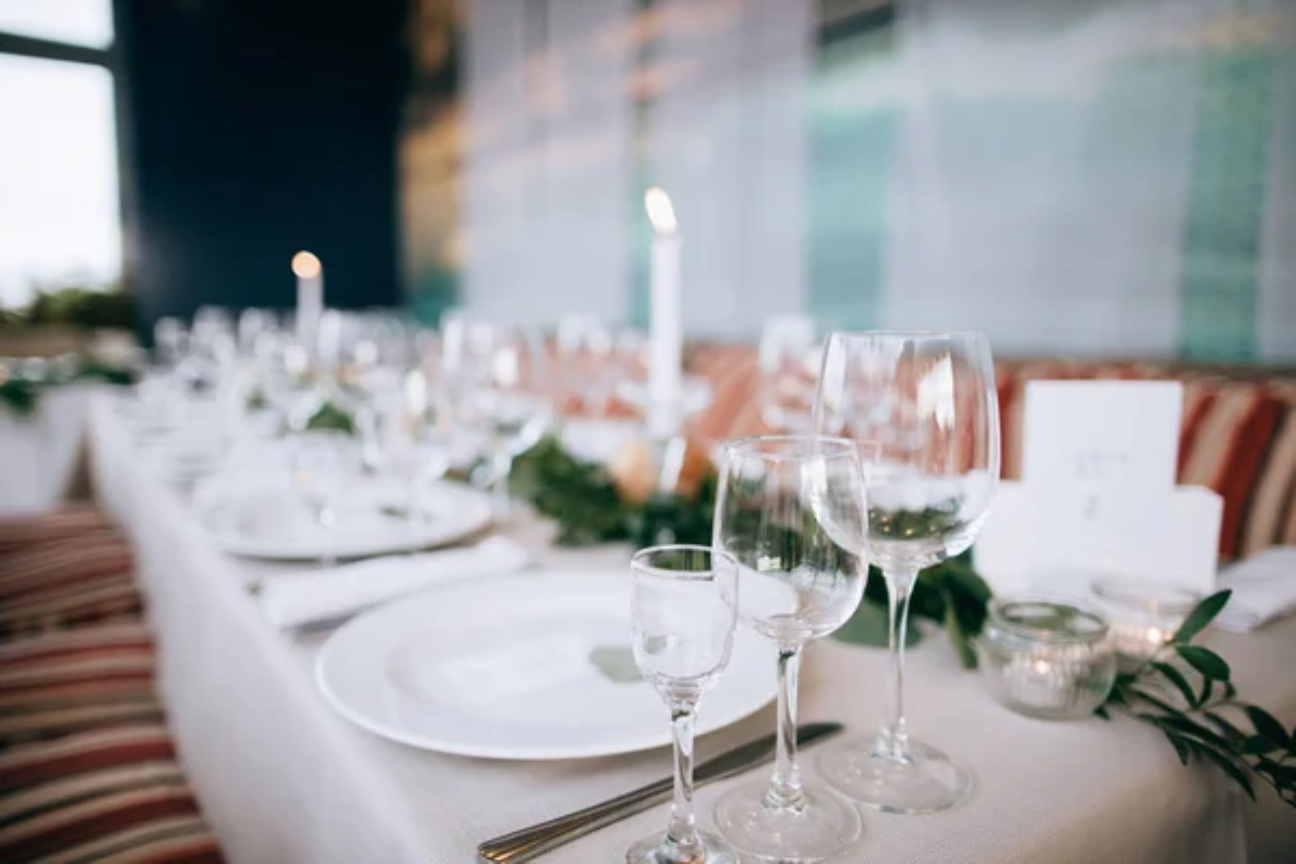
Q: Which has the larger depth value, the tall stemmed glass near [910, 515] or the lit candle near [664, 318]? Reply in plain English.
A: The lit candle, I'd say.
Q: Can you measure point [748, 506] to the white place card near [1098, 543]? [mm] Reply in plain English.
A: Roughly 295 millimetres in a straight line.
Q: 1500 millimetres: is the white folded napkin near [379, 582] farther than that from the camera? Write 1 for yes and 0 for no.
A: 0
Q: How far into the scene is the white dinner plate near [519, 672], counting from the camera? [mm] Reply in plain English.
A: That's 669 millimetres.
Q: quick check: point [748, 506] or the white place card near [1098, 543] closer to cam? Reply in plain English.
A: The closer one is point [748, 506].
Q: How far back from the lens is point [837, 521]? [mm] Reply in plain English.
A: Somewhere near 526 millimetres.
